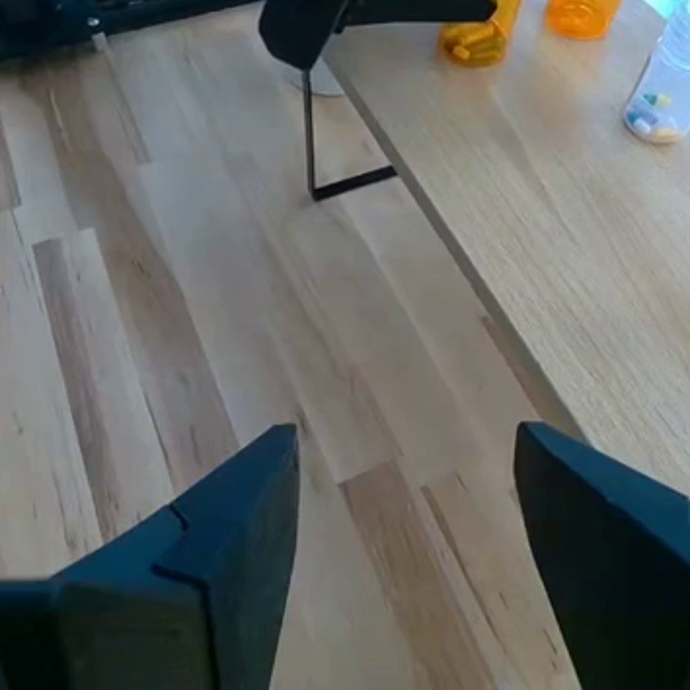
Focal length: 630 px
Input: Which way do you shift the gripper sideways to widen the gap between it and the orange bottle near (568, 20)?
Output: left
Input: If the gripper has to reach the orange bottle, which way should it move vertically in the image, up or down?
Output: up
